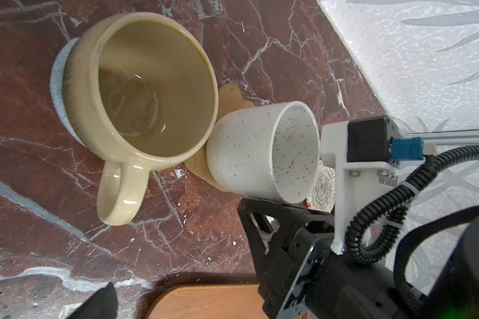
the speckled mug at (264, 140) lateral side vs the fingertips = right
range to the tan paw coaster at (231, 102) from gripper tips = 24.2 cm
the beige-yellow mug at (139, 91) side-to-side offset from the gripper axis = left 7.9 cm
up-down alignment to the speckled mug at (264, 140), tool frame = up 1.5 cm
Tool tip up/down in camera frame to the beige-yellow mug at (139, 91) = up
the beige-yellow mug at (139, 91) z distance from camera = 22.2 cm
